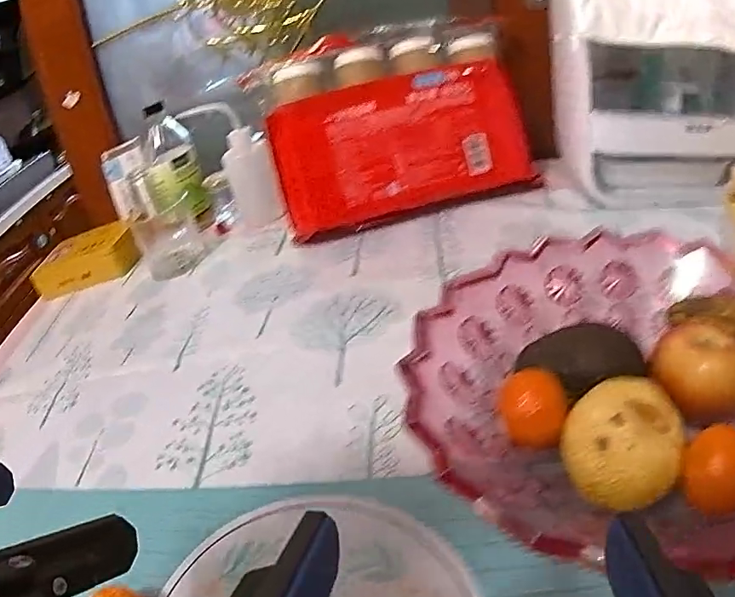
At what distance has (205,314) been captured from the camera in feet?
1.723

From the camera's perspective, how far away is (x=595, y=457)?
0.713 ft

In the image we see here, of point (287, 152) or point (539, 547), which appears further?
point (287, 152)

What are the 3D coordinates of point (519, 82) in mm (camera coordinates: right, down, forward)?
(186, -295, 634)

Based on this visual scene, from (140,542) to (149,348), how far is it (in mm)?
233

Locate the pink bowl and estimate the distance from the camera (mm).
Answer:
(469, 342), 324 mm

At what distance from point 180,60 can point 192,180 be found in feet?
0.669

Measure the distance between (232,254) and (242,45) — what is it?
1.040ft

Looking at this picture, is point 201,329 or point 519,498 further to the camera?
point 201,329

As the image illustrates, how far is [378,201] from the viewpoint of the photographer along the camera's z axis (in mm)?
564

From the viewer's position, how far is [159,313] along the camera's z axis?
556 millimetres

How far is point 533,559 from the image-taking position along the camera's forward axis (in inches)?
9.39

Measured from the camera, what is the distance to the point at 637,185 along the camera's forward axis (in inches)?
20.33

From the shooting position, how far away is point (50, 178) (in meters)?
1.609

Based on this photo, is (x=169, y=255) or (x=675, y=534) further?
(x=169, y=255)

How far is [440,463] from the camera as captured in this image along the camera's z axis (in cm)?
22.3

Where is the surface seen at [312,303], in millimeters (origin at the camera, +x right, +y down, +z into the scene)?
(-52, 4, 491)

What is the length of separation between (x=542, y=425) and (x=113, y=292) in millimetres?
588
